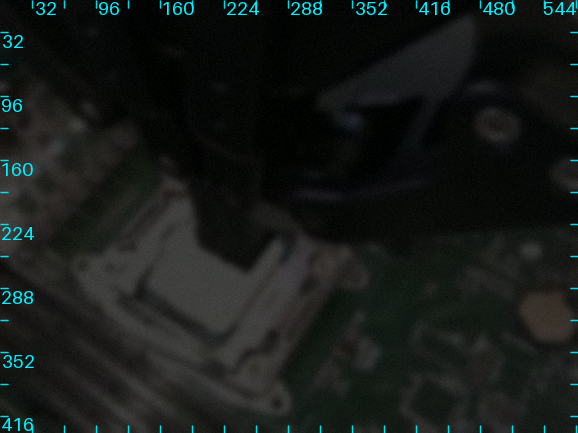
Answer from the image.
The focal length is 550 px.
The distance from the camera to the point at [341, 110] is 114 millimetres.
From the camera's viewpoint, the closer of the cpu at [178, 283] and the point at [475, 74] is the point at [475, 74].
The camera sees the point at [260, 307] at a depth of 207 millimetres.
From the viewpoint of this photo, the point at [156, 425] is 193 millimetres away.
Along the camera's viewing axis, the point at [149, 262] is 216 millimetres out.
